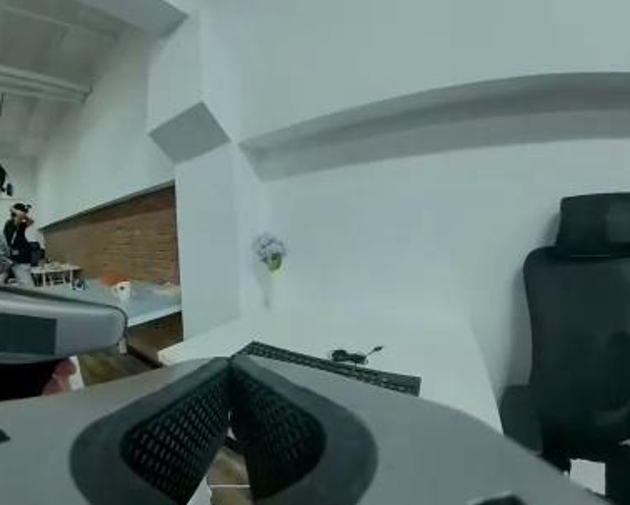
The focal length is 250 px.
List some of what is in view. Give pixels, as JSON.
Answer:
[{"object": "keyboard", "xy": [334, 369]}]

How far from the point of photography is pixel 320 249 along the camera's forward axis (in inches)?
40.77

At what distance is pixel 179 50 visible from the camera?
2.683 feet

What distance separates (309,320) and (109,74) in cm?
270.5

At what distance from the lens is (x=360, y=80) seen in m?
0.756

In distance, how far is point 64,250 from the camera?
250.4 centimetres

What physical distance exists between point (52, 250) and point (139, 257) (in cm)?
334.1

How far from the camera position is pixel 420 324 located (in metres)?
0.883

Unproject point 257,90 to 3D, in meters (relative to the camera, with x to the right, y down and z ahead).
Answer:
(-0.201, -0.664, 0.898)

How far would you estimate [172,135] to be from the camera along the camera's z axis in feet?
3.085

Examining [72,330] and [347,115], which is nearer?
[72,330]

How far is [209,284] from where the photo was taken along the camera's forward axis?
107.3 centimetres

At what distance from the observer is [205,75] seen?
798 mm

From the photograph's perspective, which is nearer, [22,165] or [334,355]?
[334,355]

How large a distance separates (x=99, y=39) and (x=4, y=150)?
408.6 cm

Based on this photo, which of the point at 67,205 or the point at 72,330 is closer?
the point at 72,330

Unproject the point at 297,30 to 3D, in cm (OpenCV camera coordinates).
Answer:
(-0.9, -87.3, 80.6)

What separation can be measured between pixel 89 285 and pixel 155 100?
1.452 m
